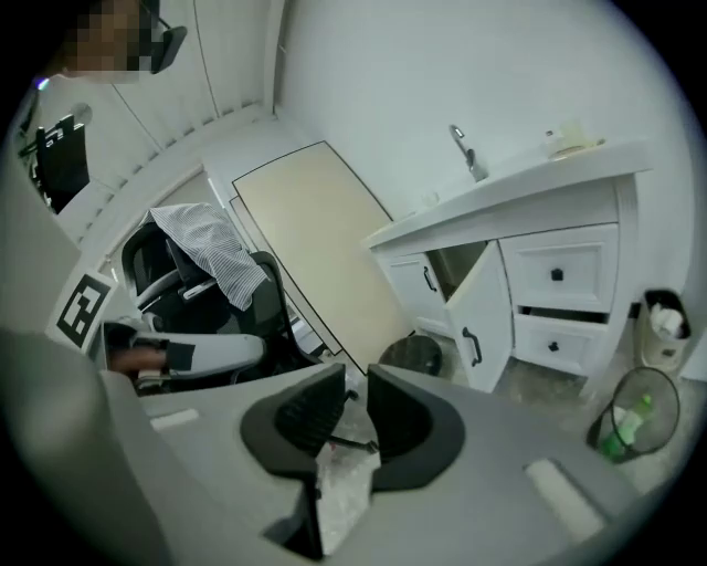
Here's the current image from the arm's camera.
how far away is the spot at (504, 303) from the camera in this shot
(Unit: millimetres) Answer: 387 millimetres
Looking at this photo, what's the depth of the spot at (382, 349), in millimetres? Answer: 1149 millimetres
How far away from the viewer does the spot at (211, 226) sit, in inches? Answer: 11.6 inches
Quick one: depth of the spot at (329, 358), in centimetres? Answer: 156.8 centimetres
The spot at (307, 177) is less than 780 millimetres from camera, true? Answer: No
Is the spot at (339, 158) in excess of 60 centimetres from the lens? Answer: Yes
